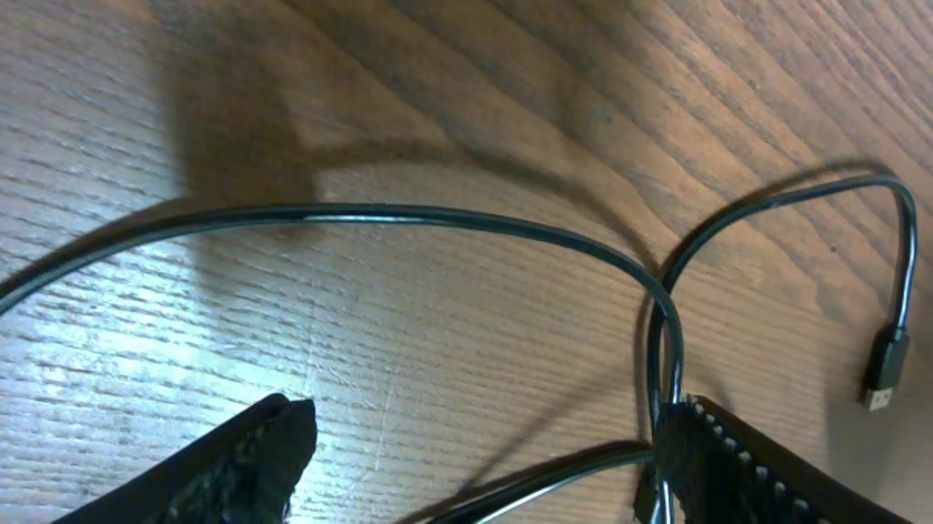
I need to center on the plug at (x=889, y=352). Shift left or right?
Answer:
Right, as far as I can tell.
what's the forward distance to the plug at (x=889, y=352) from the fingertips along the gripper's axis
Answer:
Still 0.116 m.
